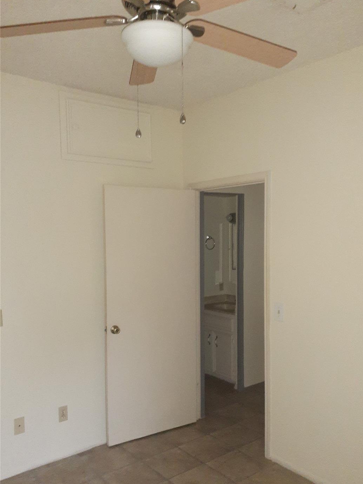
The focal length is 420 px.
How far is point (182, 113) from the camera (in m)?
1.456
